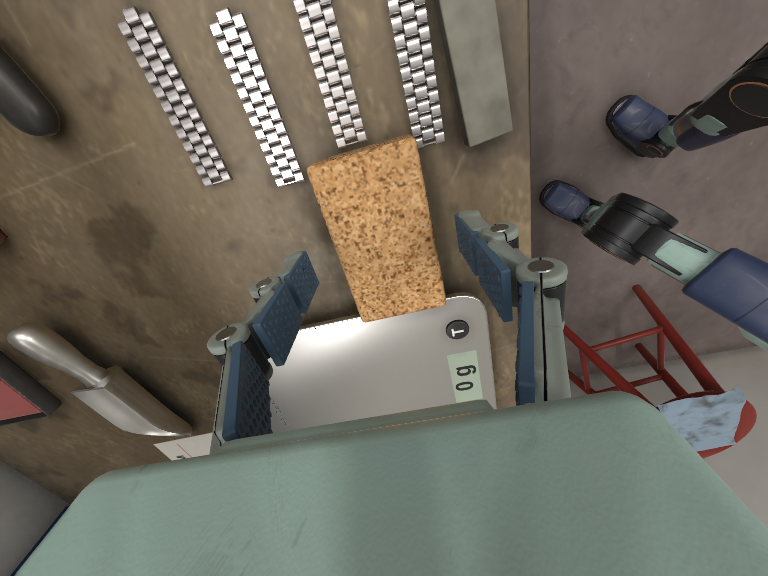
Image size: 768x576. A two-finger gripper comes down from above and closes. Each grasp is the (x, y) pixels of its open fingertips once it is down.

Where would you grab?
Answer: [[72, 378], [175, 391]]

